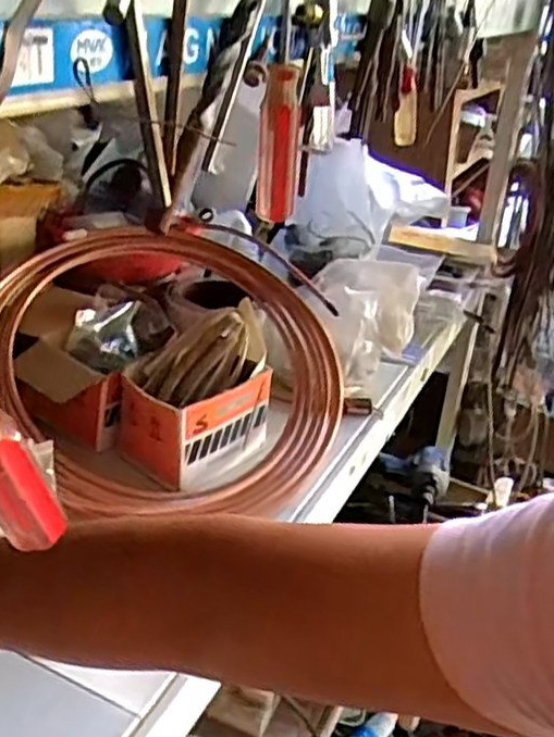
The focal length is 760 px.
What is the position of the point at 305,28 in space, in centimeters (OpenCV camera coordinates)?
(1.4, -16.4, 36.4)

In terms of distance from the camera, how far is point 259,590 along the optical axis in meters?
0.357

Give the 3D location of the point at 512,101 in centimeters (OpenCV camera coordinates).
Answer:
(38.3, -43.5, 124.8)

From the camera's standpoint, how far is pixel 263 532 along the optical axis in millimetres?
370

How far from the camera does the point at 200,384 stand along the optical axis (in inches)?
26.66

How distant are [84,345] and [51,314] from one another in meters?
0.138

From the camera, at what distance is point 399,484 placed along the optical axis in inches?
47.21

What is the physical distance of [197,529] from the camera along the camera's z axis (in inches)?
14.72

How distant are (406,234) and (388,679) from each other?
93.7 cm

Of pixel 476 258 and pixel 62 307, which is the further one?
pixel 476 258

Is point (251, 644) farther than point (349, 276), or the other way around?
point (349, 276)

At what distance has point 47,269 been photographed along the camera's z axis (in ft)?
2.430

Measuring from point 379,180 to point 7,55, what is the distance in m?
0.848

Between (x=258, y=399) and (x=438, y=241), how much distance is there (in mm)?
556

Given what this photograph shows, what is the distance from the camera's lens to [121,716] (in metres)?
0.474

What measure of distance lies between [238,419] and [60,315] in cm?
24.0

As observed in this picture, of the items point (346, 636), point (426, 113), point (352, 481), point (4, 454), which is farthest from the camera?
point (352, 481)

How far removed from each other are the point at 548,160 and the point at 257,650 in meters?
1.028

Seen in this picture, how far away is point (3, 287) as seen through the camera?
2.290ft

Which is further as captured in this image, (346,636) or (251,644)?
(251,644)

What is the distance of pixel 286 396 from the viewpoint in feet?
2.743

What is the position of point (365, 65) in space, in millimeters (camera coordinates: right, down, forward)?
(54, -184, 461)

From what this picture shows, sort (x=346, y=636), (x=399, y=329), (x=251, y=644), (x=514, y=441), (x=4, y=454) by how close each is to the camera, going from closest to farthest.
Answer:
1. (x=4, y=454)
2. (x=346, y=636)
3. (x=251, y=644)
4. (x=399, y=329)
5. (x=514, y=441)
